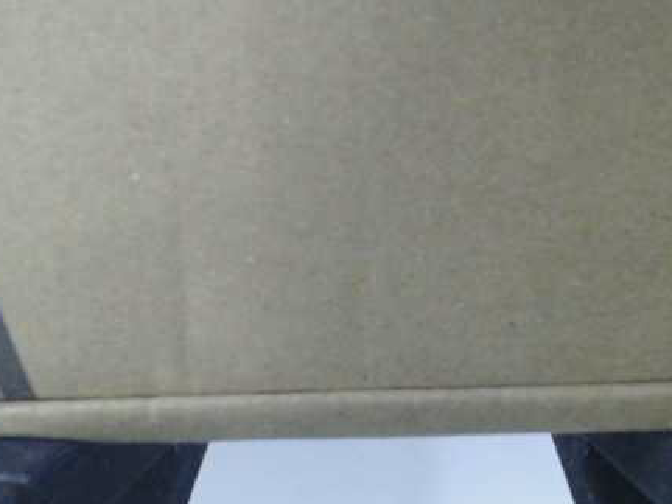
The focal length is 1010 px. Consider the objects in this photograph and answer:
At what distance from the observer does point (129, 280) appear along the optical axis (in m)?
0.097

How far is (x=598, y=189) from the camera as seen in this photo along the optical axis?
9.2 cm

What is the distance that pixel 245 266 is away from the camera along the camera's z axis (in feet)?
0.315

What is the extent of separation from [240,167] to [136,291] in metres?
0.016

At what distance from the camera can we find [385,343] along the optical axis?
0.099 meters

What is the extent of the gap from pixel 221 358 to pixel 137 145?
2.3 cm

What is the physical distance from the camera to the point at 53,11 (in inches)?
3.43

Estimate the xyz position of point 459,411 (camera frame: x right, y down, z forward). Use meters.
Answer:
(0.012, 0.016, 0.101)

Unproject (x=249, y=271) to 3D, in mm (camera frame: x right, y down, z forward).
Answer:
(-8, 2, 96)

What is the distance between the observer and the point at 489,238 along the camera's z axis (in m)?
0.094

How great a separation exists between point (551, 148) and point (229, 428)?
0.042m

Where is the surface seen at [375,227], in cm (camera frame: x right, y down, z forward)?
(0.4, -0.2, 9.4)

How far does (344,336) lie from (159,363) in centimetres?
1.9

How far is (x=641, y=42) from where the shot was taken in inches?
3.41

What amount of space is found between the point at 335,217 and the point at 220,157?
0.038 feet

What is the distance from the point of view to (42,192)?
9.4cm

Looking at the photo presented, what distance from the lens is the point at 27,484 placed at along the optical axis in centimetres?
9.2
